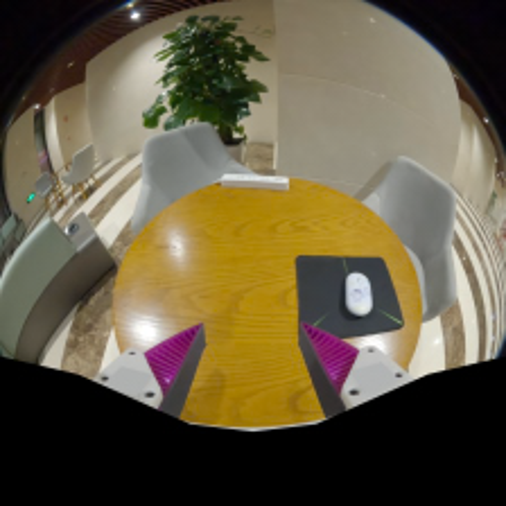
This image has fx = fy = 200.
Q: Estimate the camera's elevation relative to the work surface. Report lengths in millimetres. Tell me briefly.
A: It's 356 mm up.
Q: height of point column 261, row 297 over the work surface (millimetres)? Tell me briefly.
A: It's 0 mm up.
